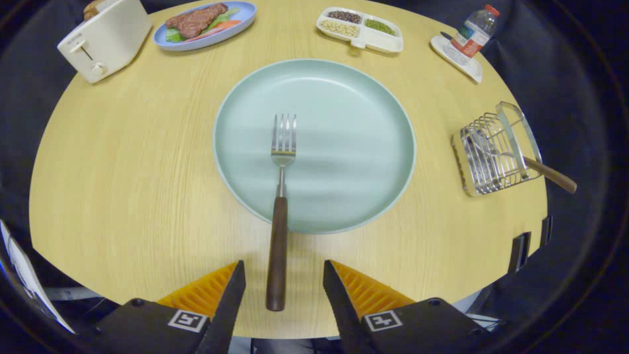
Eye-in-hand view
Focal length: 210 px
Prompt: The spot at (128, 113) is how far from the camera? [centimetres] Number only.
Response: 19.5

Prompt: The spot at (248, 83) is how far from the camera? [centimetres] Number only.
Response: 20.3

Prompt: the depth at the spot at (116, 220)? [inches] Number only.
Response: 6.0

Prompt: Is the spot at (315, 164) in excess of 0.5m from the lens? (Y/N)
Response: N

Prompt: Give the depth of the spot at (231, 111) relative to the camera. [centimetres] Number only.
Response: 19.6

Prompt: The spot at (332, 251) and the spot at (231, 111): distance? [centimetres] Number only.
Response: 18.6

